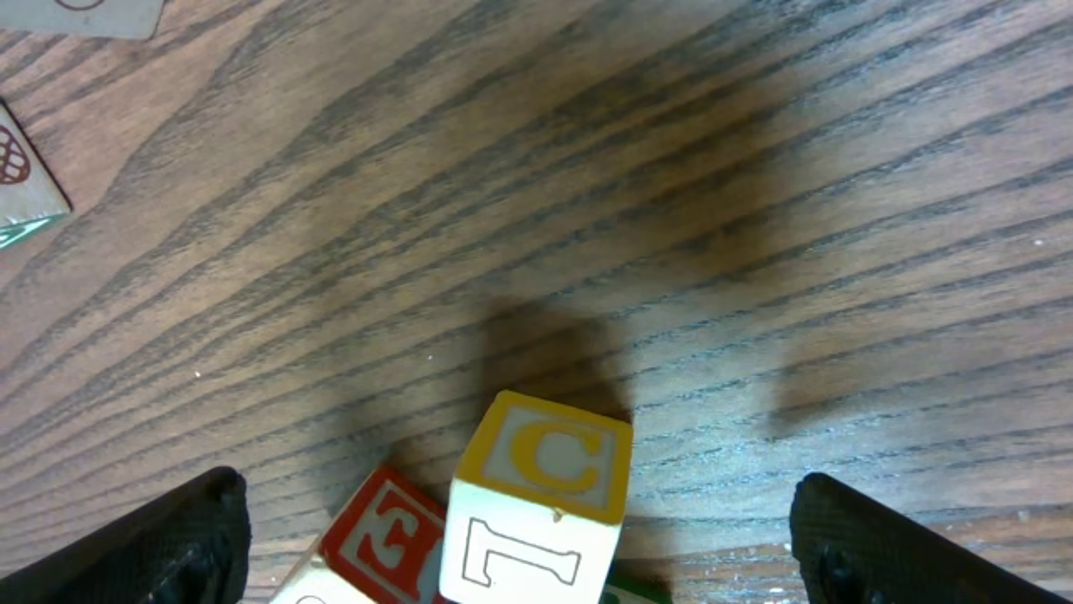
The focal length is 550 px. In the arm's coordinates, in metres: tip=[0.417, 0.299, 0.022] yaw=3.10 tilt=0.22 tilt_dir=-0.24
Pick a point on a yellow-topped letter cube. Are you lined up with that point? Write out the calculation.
Yellow-topped letter cube: pixel (542, 477)
Where the gripper would land: (530, 499)
Offset right in the picture ≈ 0.002 m
Offset up in the picture ≈ 0.003 m
Picture right, in the arm's axes = (cos(yaw), sin(yaw)) = (cos(3.10), sin(3.10)) = (-0.999, 0.042)
Picture up, in the arm's axes = (-sin(yaw), cos(yaw)) = (-0.042, -0.999)
Move = offset right × picture right + offset up × picture up = 0.002 × (-0.999, 0.042) + 0.003 × (-0.042, -0.999) = (-0.002, -0.003) m
Target = tip + move = (0.417, 0.299) + (-0.002, -0.003) = (0.415, 0.296) m
Distance to move = √((-0.002)² + (-0.003)²) = 0.004 m
Lined up (within 0.02 m)? 0.004 < 0.02, so yes
